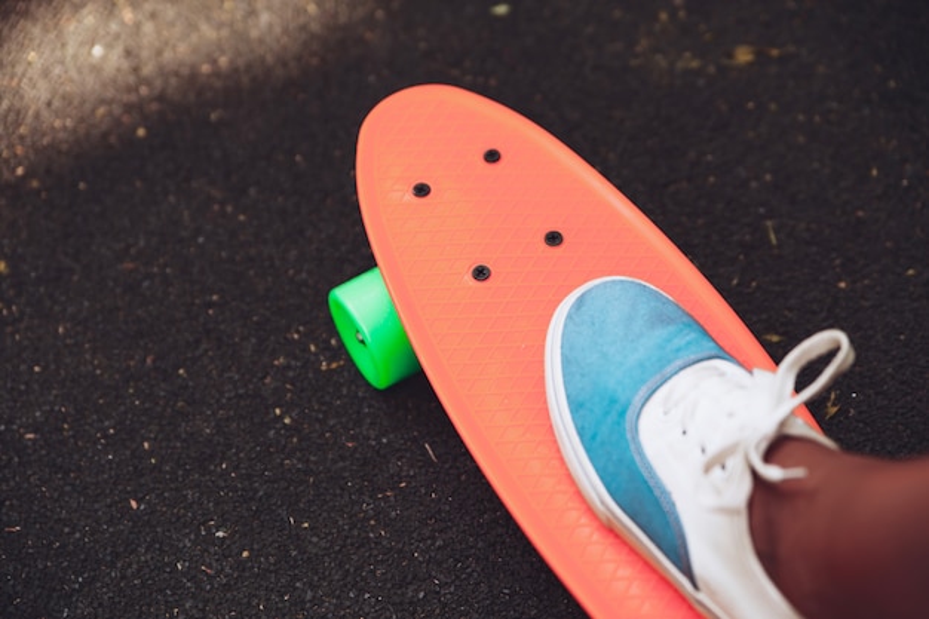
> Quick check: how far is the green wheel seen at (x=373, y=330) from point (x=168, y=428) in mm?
roughly 128 millimetres
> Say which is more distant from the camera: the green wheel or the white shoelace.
the green wheel
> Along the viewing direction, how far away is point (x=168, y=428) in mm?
roughly 776 millimetres
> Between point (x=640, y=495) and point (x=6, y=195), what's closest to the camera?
point (x=640, y=495)
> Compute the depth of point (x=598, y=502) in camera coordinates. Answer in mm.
roughly 649 millimetres
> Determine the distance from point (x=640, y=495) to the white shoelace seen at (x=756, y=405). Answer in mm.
roughly 65 millimetres
